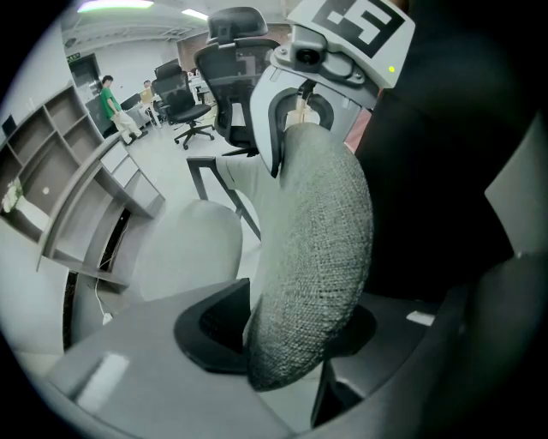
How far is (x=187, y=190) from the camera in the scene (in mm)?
1150

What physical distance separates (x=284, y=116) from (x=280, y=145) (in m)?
0.040

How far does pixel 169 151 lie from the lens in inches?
61.10

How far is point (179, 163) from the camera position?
137.8 cm

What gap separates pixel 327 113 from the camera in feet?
0.340

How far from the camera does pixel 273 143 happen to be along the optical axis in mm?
119

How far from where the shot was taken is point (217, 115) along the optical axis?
2.646 feet

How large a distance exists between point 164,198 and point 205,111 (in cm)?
129.4

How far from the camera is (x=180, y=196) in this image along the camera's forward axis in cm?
111.0

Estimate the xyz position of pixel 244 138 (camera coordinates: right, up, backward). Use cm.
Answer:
(-23.6, 63.0, -89.3)

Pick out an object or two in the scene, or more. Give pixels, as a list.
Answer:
- backrest (317,249)

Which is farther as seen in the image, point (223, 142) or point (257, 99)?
point (223, 142)

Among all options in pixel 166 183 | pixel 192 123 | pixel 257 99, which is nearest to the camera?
pixel 257 99

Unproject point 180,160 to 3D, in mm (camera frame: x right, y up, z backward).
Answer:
(-1256, 783, -1406)

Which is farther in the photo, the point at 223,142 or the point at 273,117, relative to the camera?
the point at 223,142

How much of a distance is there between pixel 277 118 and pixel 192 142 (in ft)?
7.404

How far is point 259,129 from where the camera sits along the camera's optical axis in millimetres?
113

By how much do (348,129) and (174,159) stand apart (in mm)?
2098
